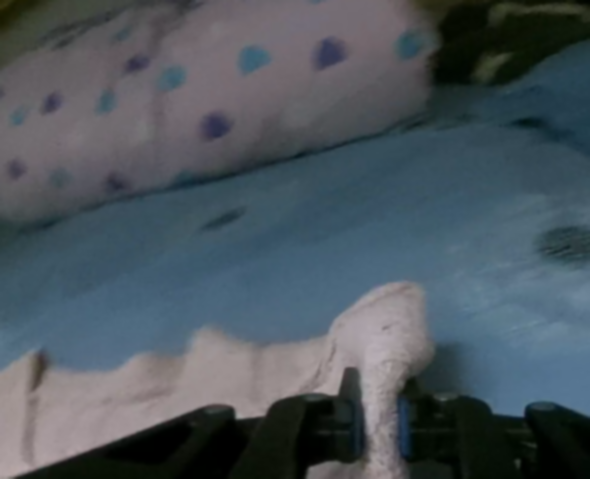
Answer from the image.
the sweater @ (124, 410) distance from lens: 23.6cm
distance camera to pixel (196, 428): 8.2cm
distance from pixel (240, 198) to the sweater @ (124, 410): 36.4cm
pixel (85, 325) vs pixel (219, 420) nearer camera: pixel (219, 420)
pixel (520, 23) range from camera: 80.1cm
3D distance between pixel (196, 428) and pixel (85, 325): 33.0cm
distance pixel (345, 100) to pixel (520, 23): 53.5cm
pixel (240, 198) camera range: 56.8cm
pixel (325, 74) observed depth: 57.1cm
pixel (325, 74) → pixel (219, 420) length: 55.1cm
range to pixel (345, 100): 59.1cm
